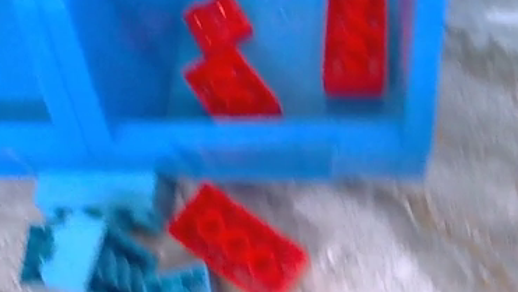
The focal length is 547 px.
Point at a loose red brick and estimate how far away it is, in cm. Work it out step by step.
Location: (238, 242)
Endpoints: (182, 206), (294, 285)
Size in pixels = √((294 - 182)² + (285 - 206)²) = 137 px
True size ≈ 6.7 cm
Depth = focal length · true size / size in pixels = 547 · 6.7 / 137 = 26.8 cm
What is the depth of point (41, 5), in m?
0.21
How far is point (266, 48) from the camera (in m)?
0.32
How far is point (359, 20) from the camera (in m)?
0.28
